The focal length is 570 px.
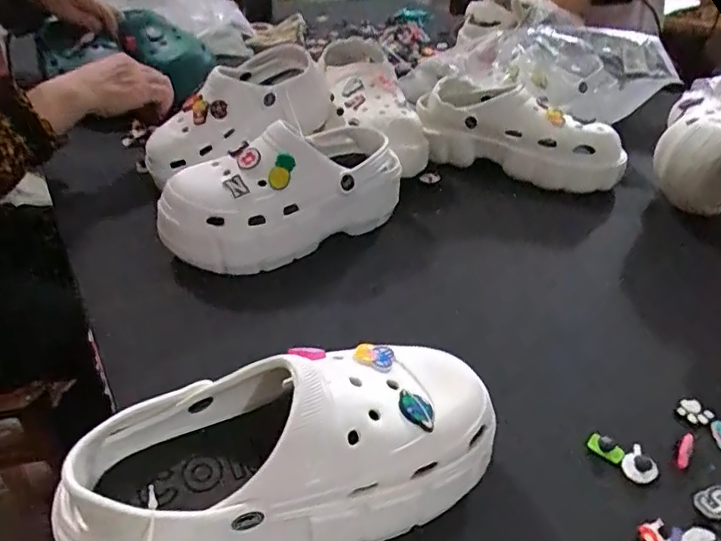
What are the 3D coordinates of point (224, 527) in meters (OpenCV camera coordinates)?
(-0.065, 0.123, 0.272)

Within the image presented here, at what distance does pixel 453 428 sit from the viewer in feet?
1.06

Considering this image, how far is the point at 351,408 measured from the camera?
12.08 inches

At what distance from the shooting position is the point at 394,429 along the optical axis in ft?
1.02

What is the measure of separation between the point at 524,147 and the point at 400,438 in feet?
1.52

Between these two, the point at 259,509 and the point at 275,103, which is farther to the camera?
the point at 275,103

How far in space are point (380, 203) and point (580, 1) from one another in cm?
64.6

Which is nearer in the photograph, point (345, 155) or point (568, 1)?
point (345, 155)

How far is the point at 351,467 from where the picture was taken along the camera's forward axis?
0.29 metres

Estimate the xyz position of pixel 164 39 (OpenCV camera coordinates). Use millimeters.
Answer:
(-271, -319, 788)

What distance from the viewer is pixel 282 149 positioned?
510 millimetres

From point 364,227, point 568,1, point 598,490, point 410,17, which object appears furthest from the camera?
point 410,17

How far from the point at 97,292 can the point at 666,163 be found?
58.6cm

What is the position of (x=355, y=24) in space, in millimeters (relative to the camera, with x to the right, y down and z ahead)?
(-10, -502, 1163)

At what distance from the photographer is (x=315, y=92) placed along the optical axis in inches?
26.04

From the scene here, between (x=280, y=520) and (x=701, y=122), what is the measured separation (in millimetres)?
570

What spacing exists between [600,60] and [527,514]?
0.66 metres

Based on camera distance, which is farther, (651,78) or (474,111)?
(651,78)

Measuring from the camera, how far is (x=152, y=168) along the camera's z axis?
0.68 metres

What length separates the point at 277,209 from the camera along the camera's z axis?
51.8cm

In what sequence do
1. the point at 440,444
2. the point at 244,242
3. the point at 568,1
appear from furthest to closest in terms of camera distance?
1. the point at 568,1
2. the point at 244,242
3. the point at 440,444

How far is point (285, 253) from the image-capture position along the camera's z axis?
550 millimetres

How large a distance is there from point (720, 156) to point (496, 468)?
1.355ft
